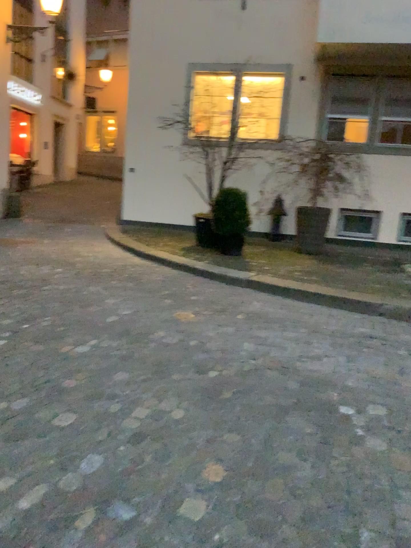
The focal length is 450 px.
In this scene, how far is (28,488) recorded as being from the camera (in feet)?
5.82

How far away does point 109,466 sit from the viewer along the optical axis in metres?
1.94

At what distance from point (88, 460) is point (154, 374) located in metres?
0.91

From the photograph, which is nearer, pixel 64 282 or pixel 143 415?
pixel 143 415

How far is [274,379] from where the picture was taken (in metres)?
2.94

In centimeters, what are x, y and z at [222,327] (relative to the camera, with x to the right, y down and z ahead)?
(15, 50, 380)

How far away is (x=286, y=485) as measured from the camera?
6.27 feet

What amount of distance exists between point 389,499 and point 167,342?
6.13ft

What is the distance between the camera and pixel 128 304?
166 inches

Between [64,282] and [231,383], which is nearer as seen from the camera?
[231,383]

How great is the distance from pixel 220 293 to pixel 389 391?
235cm

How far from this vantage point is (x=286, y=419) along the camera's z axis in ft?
8.03

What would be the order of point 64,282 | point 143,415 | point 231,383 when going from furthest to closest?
point 64,282 > point 231,383 > point 143,415

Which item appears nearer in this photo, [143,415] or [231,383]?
[143,415]

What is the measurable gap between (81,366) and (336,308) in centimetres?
300

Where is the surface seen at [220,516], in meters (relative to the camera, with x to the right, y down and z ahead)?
(0.06, 0.94, 1.72)

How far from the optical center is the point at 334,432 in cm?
236

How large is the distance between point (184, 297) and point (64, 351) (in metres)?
1.74

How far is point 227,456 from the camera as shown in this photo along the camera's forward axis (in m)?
2.07

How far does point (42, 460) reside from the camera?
194 cm

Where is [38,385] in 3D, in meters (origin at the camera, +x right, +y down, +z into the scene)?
(-0.95, 0.67, 2.58)

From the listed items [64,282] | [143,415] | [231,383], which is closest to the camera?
[143,415]

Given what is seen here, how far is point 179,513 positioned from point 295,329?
2423 millimetres
